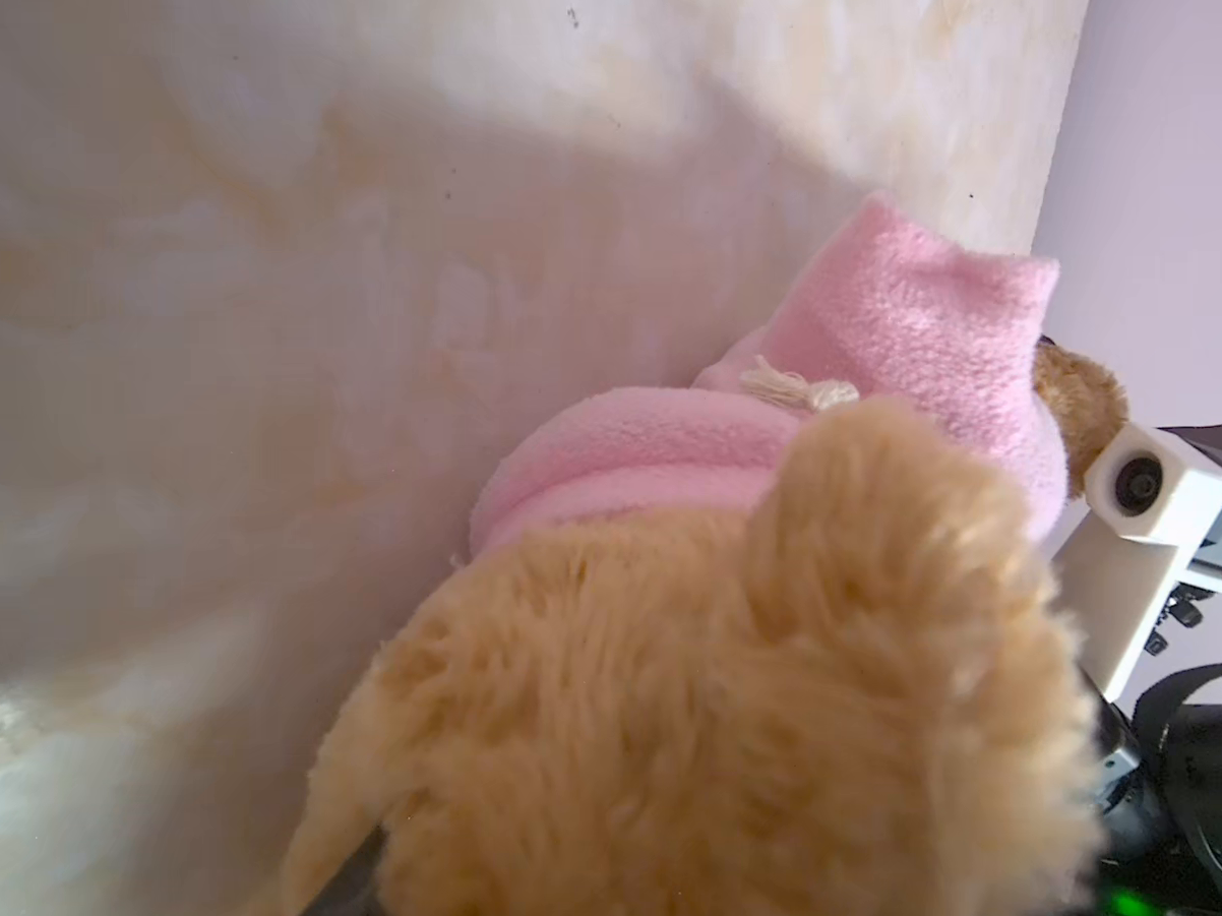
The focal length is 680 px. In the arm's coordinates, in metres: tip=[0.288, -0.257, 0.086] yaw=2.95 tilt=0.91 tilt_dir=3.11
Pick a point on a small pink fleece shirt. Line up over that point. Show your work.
Small pink fleece shirt: pixel (907, 315)
Where the gripper would land: (347, 630)
Offset right in the picture ≈ 0.111 m
Offset up in the picture ≈ 0.052 m
Picture right, in the arm's axes = (cos(yaw), sin(yaw)) = (cos(2.95), sin(2.95)) = (-0.982, 0.190)
Picture up, in the arm's axes = (-sin(yaw), cos(yaw)) = (-0.190, -0.982)
Move = offset right × picture right + offset up × picture up = 0.111 × (-0.982, 0.190) + 0.052 × (-0.190, -0.982) = (-0.119, -0.030) m
Target = tip + move = (0.288, -0.257) + (-0.119, -0.030) = (0.169, -0.287) m
Length of the move = √((-0.119)² + (-0.030)²) = 0.123 m
Already lined up (within 0.02 m)? 0.123 ≥ 0.02, so no
